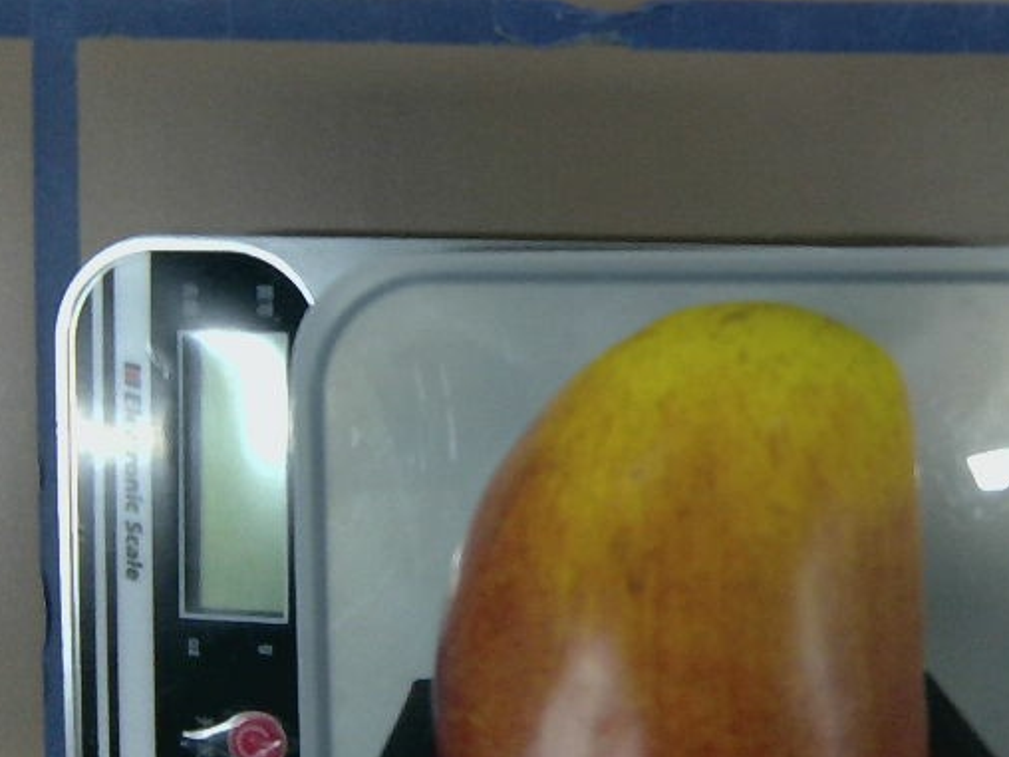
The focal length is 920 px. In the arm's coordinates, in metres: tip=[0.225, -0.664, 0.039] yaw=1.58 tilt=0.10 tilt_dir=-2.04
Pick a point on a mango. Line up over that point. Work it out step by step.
Mango: pixel (680, 662)
Spot straight below the gripper: (666, 712)
Error right in the picture: about 0.002 m
Error up in the picture: about 0.021 m
Picture right, in the arm's axes = (cos(yaw), sin(yaw)) = (cos(1.58), sin(1.58)) = (-0.009, 1.000)
Picture up, in the arm's axes = (-sin(yaw), cos(yaw)) = (-1.000, -0.009)
Move = error right * picture right + error up * picture up = 0.002 * (-0.009, 1.000) + 0.021 * (-1.000, -0.009) = (-0.021, 0.002) m
Goal = tip + move = (0.225, -0.664) + (-0.021, 0.002) = (0.204, -0.662) m
Length of the move = sqrt((-0.021)^2 + 0.002^2) = 0.021 m
Lined up before moving (within 0.02 m)? 0.021 >= 0.02, so no
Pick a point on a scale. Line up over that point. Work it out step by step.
Scale: pixel (292, 410)
Spot straight below the gripper: (666, 712)
Error right in the picture: about -0.075 m
Error up in the picture: about 0.052 m
Picture right, in the arm's axes = (cos(yaw), sin(yaw)) = (cos(1.58), sin(1.58)) = (-0.009, 1.000)
Picture up, in the arm's axes = (-sin(yaw), cos(yaw)) = (-1.000, -0.009)
Move = error right * picture right + error up * picture up = -0.075 * (-0.009, 1.000) + 0.052 * (-1.000, -0.009) = (-0.051, -0.075) m
Goal = tip + move = (0.225, -0.664) + (-0.051, -0.075) = (0.174, -0.739) m
Length of the move = sqrt((-0.051)^2 + (-0.075)^2) = 0.091 m
Lined up before moving (within 0.02 m)? 0.091 >= 0.02, so no
